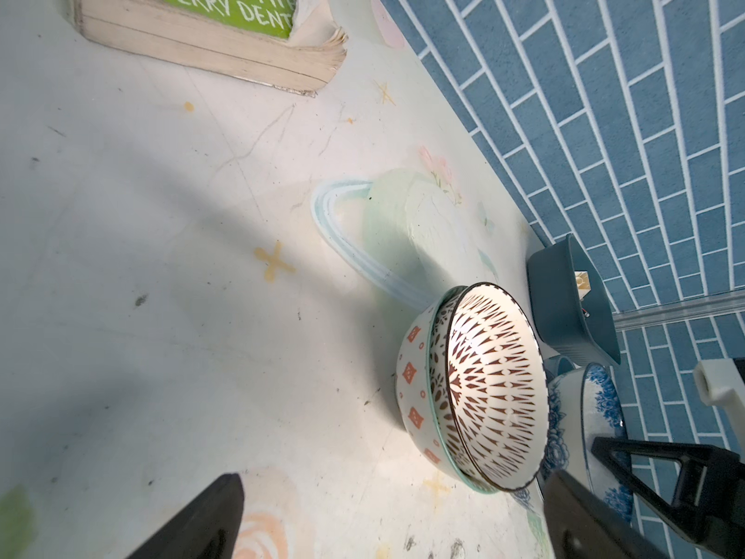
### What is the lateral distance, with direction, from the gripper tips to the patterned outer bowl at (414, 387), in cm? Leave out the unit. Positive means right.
1.2

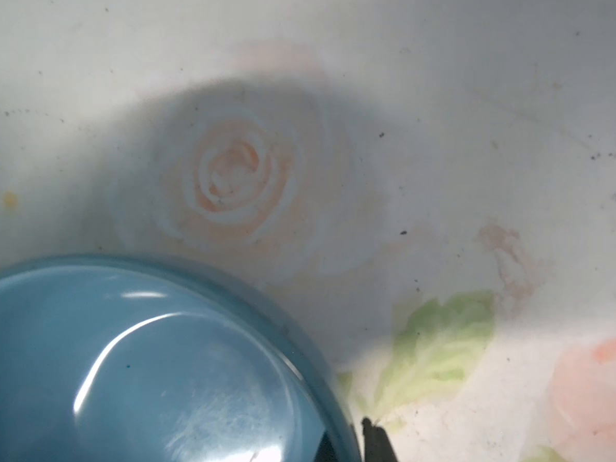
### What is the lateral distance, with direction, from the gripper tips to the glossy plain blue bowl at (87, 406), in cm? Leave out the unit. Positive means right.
-8.5

